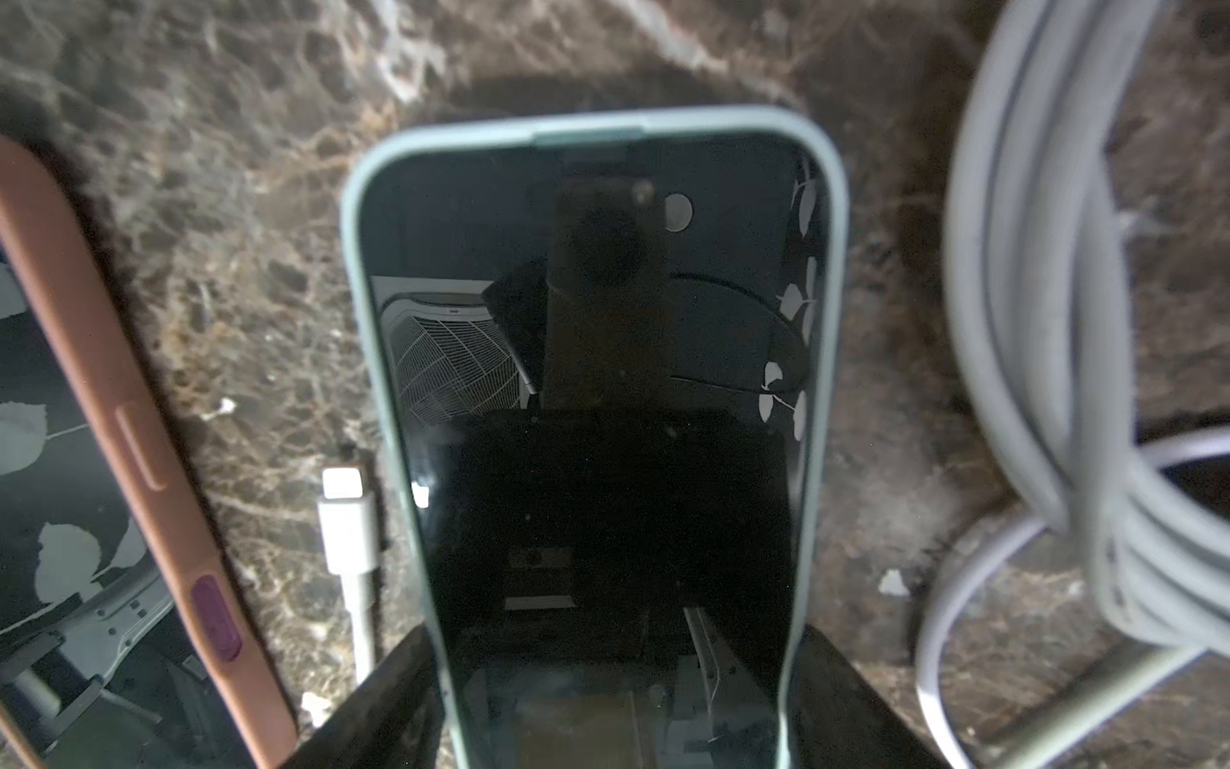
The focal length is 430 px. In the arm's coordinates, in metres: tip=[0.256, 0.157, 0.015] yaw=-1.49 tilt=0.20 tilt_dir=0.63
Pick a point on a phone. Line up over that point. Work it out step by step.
Phone: at (177, 674)
Spot straight below the gripper: (614, 617)
Offset right in the image ≈ -0.106 m
Offset up in the image ≈ -0.015 m
Image right, in the arm's axes = (cos(yaw), sin(yaw)) = (cos(-1.49), sin(-1.49)) = (0.081, -0.997)
Image up, in the arm's axes = (-sin(yaw), cos(yaw)) = (0.997, 0.081)
Move = offset right · image right + offset up · image up = -0.106 · (0.081, -0.997) + (-0.015) · (0.997, 0.081) = (-0.024, 0.104) m
Target = tip + move = (0.256, 0.157) + (-0.024, 0.104) = (0.232, 0.261) m
Length of the move = √((-0.024)² + 0.104²) = 0.107 m
Lined up before the move (within 0.02 m)? 0.107 ≥ 0.02, so no
